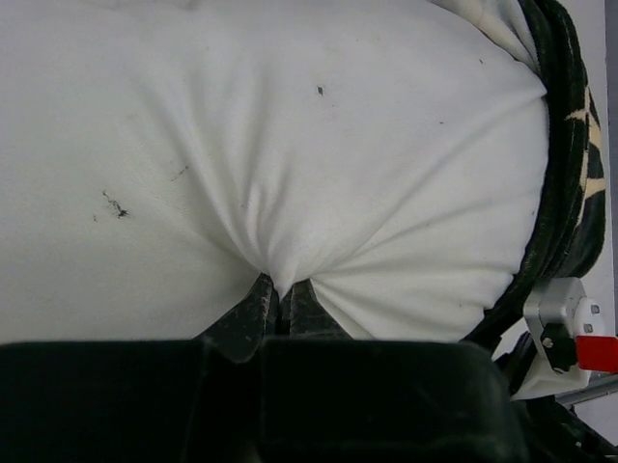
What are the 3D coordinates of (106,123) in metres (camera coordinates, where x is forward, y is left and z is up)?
(0.164, 0.085, 0.049)

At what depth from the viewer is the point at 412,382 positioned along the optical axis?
32mm

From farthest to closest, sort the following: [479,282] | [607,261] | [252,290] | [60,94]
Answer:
[607,261] > [479,282] > [60,94] > [252,290]

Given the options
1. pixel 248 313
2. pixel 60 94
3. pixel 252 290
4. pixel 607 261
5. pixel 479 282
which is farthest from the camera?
pixel 607 261

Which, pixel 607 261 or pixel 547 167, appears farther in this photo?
pixel 607 261

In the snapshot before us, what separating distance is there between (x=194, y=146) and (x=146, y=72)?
3.8 cm

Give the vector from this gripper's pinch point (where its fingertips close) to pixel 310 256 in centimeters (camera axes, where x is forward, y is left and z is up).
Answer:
(0.1, -0.9, 0.8)

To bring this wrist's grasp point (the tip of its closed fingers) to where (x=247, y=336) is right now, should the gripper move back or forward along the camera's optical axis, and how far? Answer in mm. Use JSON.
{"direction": "back", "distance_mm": 67}

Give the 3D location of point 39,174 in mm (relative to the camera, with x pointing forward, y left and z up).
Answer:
(161, 113, 26)

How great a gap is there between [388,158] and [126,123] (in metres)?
0.122

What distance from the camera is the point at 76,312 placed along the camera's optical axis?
0.173 m

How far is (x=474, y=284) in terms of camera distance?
21.0 centimetres

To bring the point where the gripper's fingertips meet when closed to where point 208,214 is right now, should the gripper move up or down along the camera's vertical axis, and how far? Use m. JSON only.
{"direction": "up", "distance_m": 0.026}

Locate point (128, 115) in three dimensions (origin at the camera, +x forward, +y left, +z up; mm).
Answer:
(165, 76, 53)

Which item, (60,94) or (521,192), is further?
(521,192)

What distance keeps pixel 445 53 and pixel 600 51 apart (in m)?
0.616

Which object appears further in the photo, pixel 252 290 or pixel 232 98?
pixel 232 98

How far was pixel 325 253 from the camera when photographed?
15.5cm

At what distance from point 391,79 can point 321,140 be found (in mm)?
55

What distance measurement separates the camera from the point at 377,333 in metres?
0.175

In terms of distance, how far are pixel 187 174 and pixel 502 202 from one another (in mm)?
176

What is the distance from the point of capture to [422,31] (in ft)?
0.663

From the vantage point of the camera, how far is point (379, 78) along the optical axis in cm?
19.0

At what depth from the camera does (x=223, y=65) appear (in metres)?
0.167

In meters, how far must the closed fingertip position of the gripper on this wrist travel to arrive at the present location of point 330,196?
0.042

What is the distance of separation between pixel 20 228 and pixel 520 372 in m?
0.297

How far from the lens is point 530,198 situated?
0.232m
